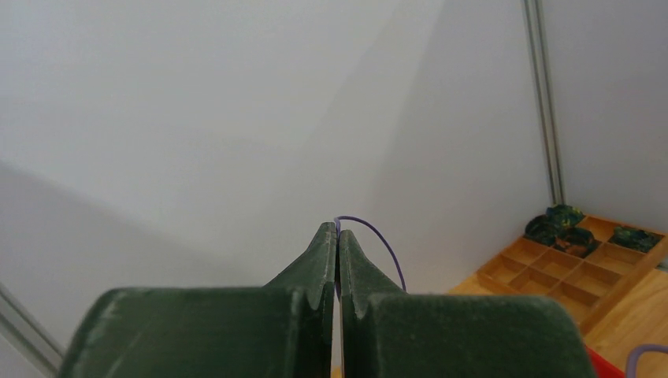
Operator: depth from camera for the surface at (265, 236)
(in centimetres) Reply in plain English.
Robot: I'd estimate 70.0 centimeters.
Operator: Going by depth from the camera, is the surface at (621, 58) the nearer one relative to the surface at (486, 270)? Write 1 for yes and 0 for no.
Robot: 1
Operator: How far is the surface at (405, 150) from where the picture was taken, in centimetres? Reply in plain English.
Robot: The depth is 77.9 centimeters.
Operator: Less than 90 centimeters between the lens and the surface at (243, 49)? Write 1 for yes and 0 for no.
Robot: 1
